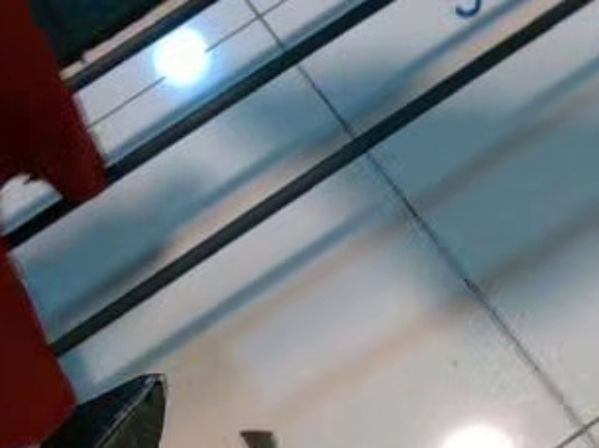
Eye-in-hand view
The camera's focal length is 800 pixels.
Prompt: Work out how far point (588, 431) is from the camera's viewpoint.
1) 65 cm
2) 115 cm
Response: 1

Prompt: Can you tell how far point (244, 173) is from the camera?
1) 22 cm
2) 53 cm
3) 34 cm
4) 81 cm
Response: 4

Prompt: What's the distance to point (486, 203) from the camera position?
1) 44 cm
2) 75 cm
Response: 2

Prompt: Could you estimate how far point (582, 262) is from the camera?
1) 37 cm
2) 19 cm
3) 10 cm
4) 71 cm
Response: 4

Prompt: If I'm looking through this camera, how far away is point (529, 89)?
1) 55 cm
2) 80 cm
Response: 2

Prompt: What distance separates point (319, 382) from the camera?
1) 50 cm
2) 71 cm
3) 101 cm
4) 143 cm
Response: 2

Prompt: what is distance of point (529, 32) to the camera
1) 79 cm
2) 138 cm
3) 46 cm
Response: 1

